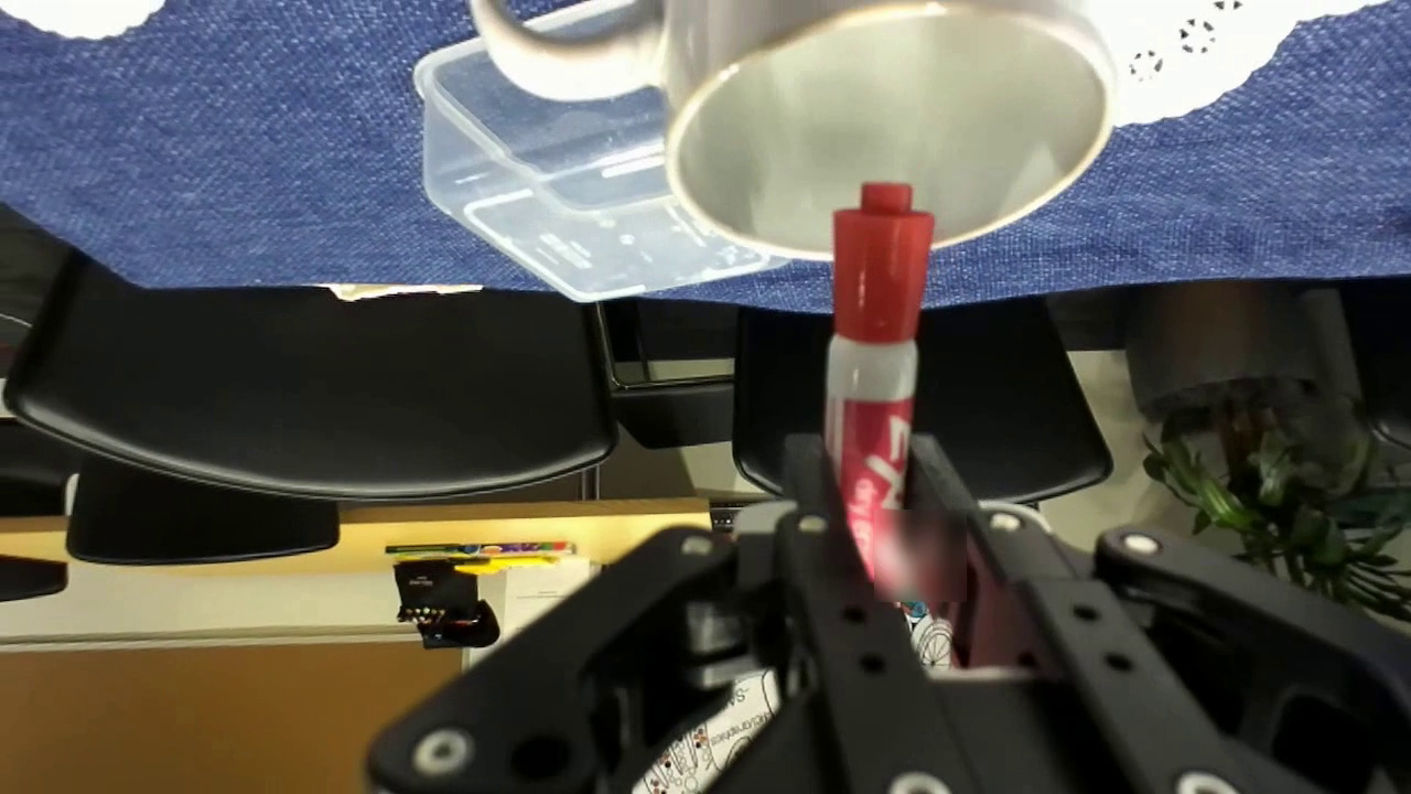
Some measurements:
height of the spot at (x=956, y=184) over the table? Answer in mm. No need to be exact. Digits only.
116
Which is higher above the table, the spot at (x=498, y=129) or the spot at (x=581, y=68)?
spot at (x=581, y=68)
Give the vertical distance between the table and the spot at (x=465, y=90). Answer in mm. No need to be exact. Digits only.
19
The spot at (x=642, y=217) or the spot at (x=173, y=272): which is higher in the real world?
spot at (x=642, y=217)
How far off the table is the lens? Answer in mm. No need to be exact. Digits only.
215
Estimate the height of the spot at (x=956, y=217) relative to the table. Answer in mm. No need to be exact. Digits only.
120
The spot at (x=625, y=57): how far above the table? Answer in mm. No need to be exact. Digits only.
107
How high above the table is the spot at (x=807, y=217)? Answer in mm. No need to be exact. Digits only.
119
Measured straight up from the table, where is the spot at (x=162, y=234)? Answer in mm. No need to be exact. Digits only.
0
